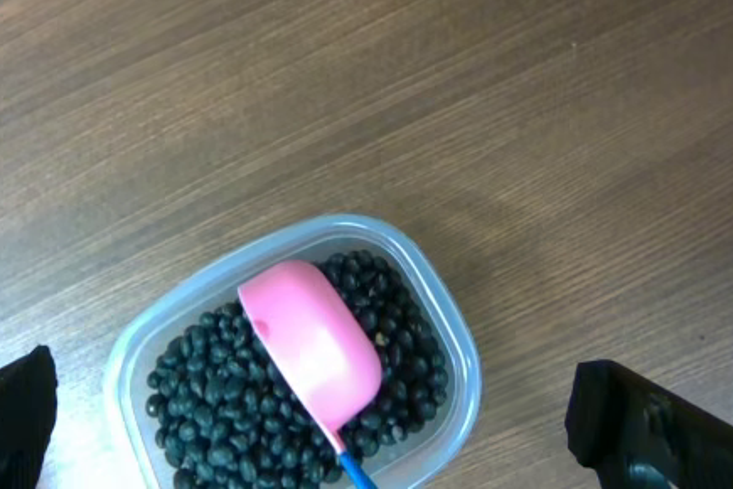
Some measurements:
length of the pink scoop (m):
0.07
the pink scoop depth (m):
0.22
